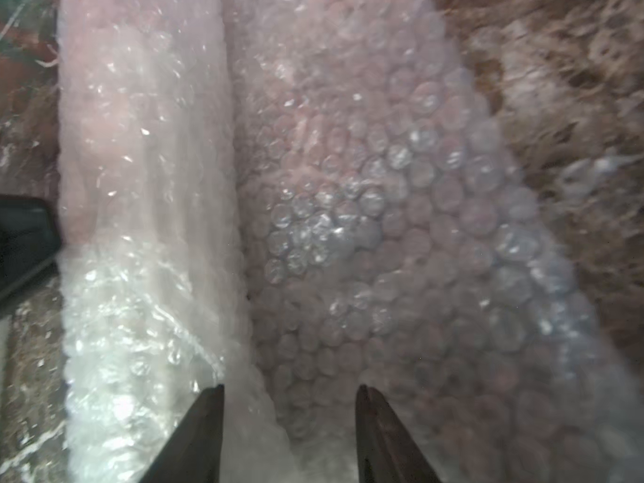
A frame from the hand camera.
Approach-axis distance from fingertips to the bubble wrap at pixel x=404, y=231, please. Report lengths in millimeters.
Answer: Approx. 39 millimeters.
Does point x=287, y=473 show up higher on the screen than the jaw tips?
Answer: No.
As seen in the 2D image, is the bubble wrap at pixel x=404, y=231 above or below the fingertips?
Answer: Above.
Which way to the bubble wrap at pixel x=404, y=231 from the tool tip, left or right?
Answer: Right.
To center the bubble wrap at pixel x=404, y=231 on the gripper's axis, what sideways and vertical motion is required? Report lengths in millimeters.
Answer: Right: 41 millimeters; up: 32 millimeters.
